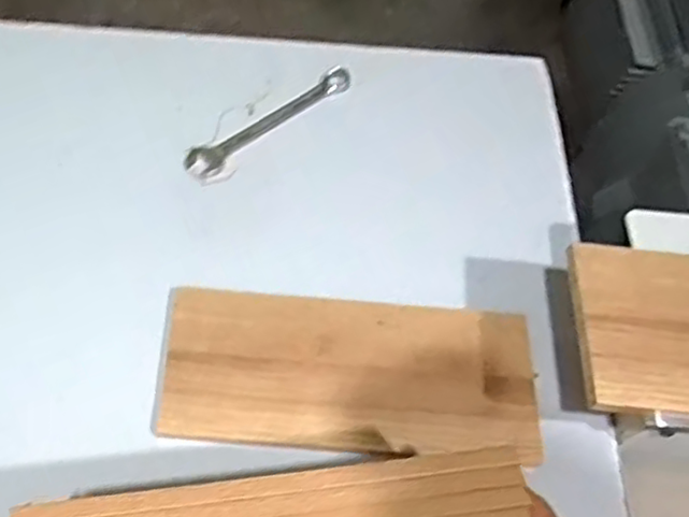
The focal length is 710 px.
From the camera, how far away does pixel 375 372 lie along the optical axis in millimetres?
586

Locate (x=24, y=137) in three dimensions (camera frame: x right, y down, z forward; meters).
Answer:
(-0.319, -0.119, 0.685)

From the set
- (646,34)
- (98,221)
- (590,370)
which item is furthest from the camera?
(646,34)

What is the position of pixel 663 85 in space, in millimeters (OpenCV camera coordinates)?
(313, -169, 783)

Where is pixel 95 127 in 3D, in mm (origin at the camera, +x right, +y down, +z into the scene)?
(-252, -130, 702)

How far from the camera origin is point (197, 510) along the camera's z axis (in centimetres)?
39.2

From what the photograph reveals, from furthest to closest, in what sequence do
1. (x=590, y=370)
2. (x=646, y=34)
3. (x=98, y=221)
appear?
1. (x=646, y=34)
2. (x=98, y=221)
3. (x=590, y=370)

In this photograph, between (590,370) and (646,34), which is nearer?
(590,370)

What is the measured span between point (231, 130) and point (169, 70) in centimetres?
11.3

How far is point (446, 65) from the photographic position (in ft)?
2.655

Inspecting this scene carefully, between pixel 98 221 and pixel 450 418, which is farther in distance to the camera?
pixel 98 221

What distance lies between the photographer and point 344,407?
22.27 inches

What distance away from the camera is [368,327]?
60.5cm

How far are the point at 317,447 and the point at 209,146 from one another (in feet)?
1.037

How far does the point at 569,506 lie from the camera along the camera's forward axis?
55.7cm

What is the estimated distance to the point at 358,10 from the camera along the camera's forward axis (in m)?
2.572

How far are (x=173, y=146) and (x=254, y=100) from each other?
101 mm

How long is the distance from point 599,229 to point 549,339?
223 millimetres

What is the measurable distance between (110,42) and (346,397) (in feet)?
1.555

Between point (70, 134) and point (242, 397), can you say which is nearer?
point (242, 397)

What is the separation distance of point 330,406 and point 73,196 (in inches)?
12.37

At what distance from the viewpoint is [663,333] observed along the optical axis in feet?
1.797

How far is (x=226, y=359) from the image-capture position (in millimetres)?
574
